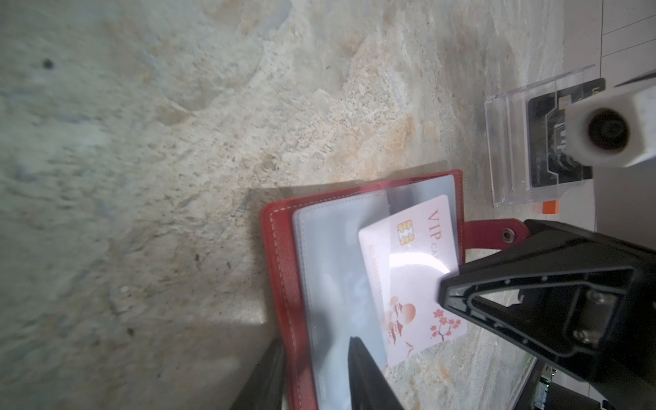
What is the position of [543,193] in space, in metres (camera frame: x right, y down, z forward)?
(0.235, -0.024, 0.236)

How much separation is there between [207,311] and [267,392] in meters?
0.033

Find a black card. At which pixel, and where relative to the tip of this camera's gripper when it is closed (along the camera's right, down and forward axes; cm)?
(547, 149), offset (23.4, -11.6, 13.7)

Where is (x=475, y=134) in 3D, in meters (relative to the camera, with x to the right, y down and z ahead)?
(0.150, -0.074, 0.216)

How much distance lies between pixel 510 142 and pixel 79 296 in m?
0.334

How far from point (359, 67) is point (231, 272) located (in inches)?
4.49

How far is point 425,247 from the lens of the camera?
136 mm

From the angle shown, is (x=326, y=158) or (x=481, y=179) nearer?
(x=326, y=158)

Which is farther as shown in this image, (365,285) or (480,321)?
(480,321)

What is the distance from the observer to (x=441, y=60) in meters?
0.174

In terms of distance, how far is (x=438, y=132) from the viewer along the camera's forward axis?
17.4 centimetres

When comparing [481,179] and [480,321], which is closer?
[480,321]

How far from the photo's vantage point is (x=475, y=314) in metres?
0.146

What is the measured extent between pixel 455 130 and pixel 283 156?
0.166 metres

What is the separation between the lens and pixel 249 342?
0.089 meters

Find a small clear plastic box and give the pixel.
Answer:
(511, 160)

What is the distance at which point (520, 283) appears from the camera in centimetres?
13.2

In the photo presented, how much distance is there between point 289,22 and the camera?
9.7 centimetres

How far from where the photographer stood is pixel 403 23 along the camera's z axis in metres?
0.144

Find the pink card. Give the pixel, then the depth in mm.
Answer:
(412,284), 136 mm

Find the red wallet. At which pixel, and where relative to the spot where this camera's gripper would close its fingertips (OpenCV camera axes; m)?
(280,284), offset (-0.014, -0.026, -0.001)
